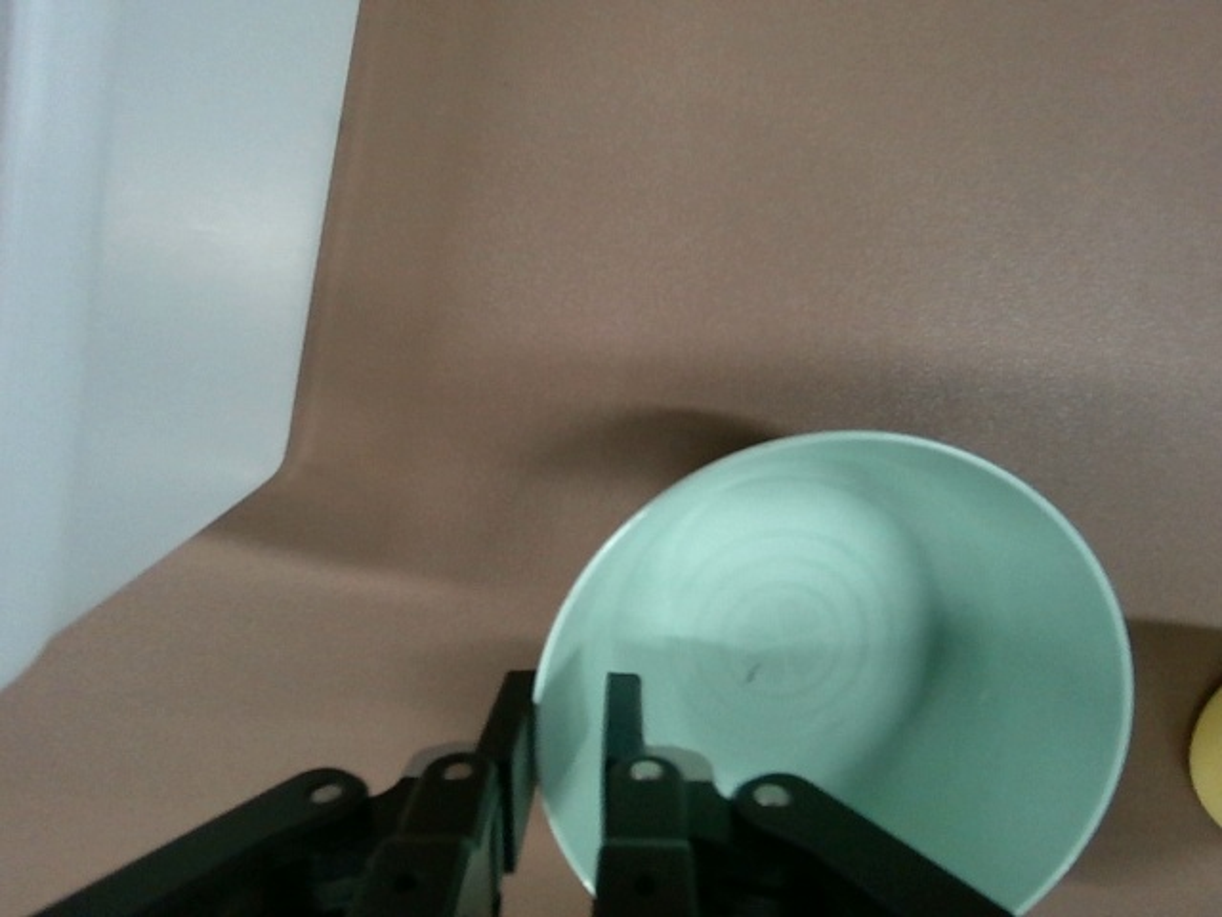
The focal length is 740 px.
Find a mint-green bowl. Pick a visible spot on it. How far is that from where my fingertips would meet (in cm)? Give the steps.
Where the fingertips would meet: pixel (570, 746), depth ≈ 16.4 cm
Mint-green bowl: pixel (860, 612), depth ≈ 18.0 cm
Forward = object depth - fingertip depth = 18.0 - 16.4 = 1.6 cm
Right of the fingertips ≈ 7.0 cm
Down from the fingertips ≈ -2.7 cm
Straight-line distance = √(forward² + right² + down²) = √(1.6² + 7.0² + (-2.7)²) = 7.7 cm
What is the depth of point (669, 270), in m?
0.17
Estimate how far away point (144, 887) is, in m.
0.09
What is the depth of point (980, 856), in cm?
15.5
